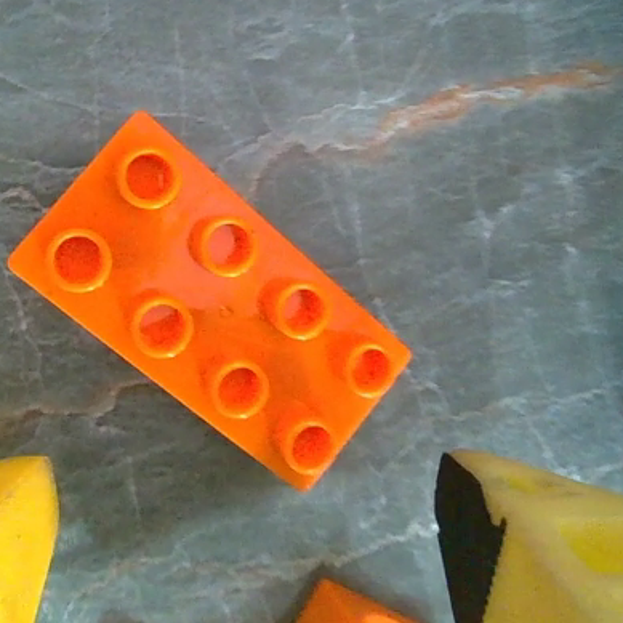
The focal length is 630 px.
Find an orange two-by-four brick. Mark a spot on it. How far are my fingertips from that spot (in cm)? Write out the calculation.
Where the fingertips would meet: pixel (240, 486), depth ≈ 9.4 cm
Orange two-by-four brick: pixel (217, 316), depth ≈ 9.9 cm
Ahead = object depth − fingertip depth = 9.9 − 9.4 = 0.5 cm
Right of the fingertips ≈ -0.4 cm
Down from the fingertips ≈ -2.5 cm
Distance = √(ahead² + right² + down²) = √(0.5² + (-0.4)² + (-2.5)²) = 2.6 cm
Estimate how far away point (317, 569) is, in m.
0.121
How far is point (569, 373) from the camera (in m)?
0.132
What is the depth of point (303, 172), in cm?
11.4
